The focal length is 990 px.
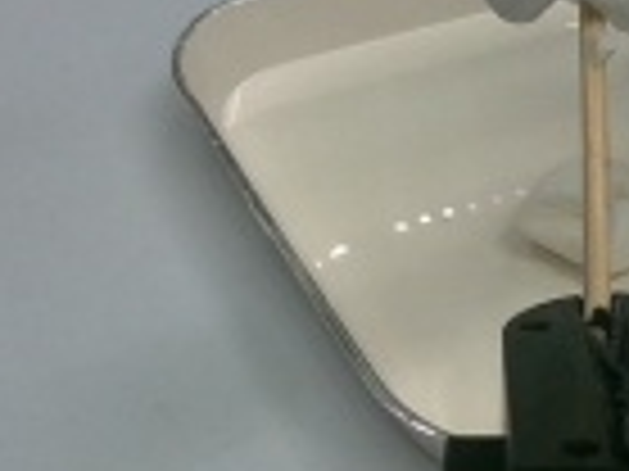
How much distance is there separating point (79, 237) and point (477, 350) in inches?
3.53

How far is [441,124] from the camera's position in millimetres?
242

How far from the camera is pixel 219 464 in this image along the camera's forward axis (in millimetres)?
178

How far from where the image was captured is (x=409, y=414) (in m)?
0.161

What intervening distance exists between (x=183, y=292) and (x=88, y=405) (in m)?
0.032

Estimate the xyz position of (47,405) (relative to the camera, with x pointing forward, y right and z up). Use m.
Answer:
(0.191, -0.048, -0.032)

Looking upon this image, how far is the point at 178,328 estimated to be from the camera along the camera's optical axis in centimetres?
20.3

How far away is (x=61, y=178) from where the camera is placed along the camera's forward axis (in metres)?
0.238

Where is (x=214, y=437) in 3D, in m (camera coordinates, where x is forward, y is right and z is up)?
(0.182, -0.017, -0.037)

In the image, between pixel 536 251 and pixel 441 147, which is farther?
pixel 441 147

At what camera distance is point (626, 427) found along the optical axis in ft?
0.269

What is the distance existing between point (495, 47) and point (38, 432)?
151 mm

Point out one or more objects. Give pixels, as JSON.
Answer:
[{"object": "thin wooden skewer", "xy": [595, 147]}]

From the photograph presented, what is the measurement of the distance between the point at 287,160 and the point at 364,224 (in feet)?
0.090

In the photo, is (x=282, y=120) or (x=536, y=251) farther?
(x=282, y=120)

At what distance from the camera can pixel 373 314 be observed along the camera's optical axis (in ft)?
0.655

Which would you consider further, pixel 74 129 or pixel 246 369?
pixel 74 129

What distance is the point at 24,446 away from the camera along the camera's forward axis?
0.605ft
